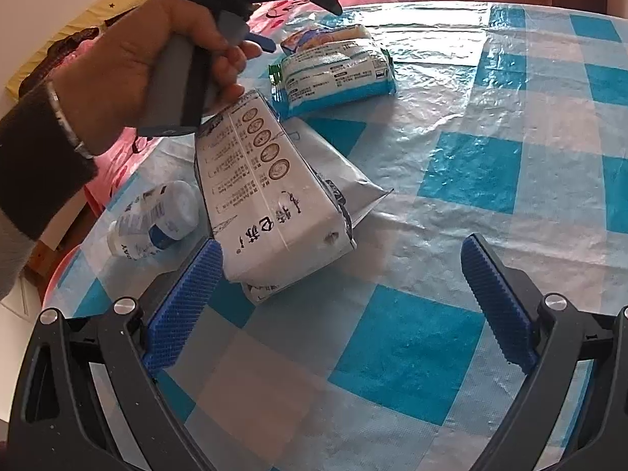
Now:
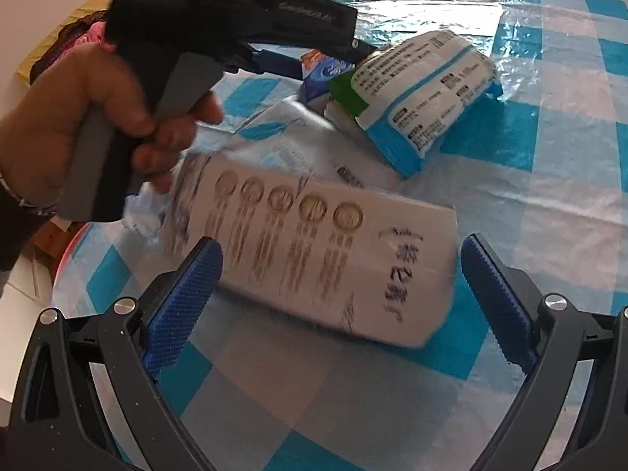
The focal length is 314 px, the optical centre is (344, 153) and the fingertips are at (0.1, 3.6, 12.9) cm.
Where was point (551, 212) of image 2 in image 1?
[532, 256]
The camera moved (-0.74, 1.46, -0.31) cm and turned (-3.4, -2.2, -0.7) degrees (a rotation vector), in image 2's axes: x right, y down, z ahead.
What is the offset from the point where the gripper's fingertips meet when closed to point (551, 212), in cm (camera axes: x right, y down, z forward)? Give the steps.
Match in image 1: (532, 256)
Lens distortion: too large to triangulate
Estimated depth ~ 13.0 cm
Right of the camera ~ 10.3 cm
Down from the camera ~ 2.9 cm
From the fingertips = (right, down, depth) - fingertips = (10.3, 2.9, 13.0) - (0.1, 3.6, 12.9) = (10.2, -0.7, 0.1) cm
Would closing now pinch that exact spot? no
